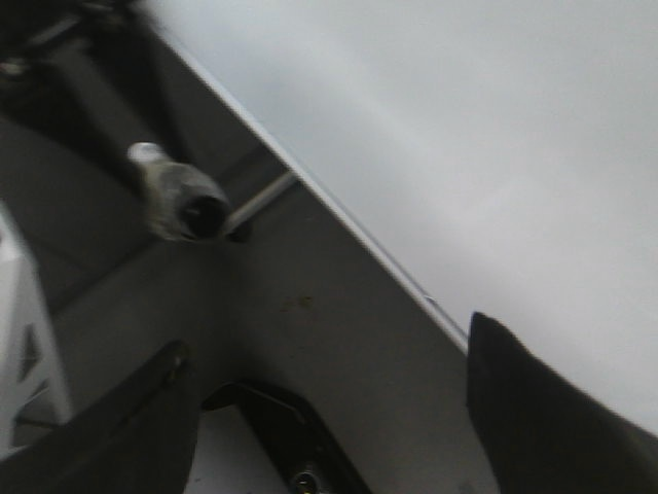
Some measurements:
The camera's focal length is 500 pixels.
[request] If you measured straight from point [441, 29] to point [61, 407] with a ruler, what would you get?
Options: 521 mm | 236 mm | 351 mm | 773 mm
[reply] 521 mm
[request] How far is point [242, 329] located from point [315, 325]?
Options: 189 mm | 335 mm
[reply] 189 mm
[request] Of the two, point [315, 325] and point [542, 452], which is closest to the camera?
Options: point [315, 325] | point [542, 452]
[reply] point [542, 452]
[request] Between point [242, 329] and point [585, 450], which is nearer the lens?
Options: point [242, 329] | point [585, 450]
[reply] point [585, 450]
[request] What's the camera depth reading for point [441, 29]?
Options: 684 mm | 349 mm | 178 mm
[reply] 349 mm
